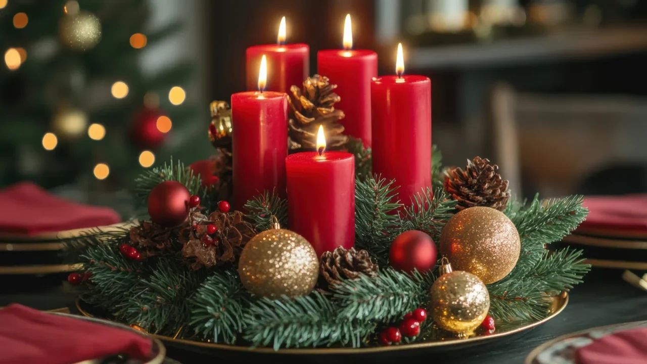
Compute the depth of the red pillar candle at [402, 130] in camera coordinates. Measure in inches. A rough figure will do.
around 41 in

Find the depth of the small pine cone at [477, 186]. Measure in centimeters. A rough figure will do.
around 107 cm

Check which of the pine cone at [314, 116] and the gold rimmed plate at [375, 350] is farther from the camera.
the pine cone

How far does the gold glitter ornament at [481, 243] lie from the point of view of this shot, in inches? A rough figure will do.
around 39 in

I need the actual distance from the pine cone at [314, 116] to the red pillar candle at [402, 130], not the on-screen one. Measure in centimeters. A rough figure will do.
around 9 cm

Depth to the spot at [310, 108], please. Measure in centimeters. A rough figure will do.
around 107 cm

